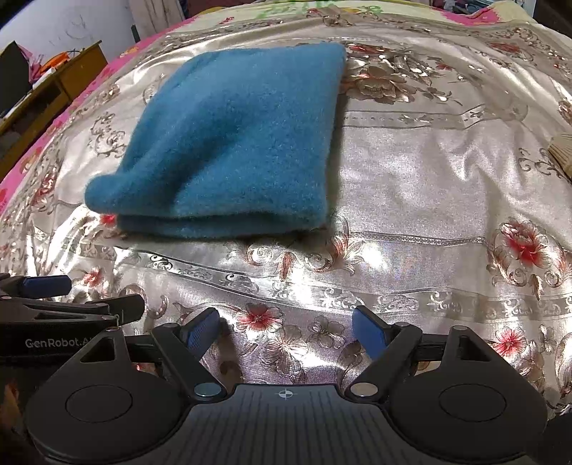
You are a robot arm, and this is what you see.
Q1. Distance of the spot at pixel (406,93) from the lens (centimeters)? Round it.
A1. 29 centimeters

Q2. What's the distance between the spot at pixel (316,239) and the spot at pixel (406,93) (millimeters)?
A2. 256 millimeters

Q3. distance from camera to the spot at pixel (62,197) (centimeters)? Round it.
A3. 27 centimeters

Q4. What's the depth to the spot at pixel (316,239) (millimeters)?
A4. 195 millimeters

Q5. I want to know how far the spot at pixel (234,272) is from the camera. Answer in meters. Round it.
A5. 0.19 meters

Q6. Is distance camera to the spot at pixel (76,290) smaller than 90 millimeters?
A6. no

